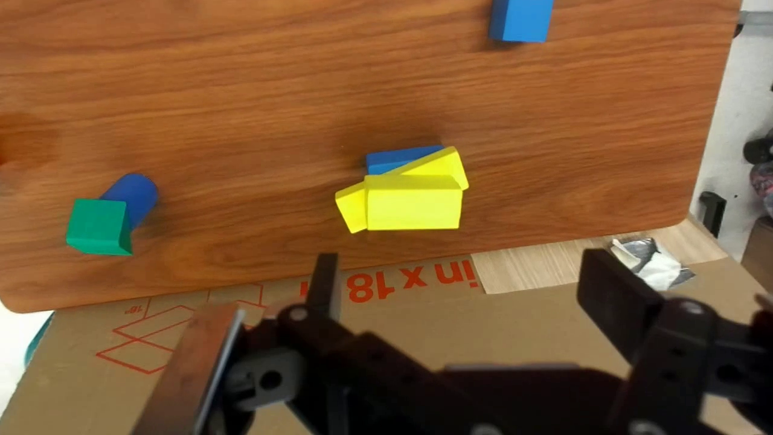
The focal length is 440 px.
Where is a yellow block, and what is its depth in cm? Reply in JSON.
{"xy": [414, 201], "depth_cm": 28.2}
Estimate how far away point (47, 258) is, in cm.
35.9
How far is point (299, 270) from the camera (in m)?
0.383
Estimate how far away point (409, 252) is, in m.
0.383
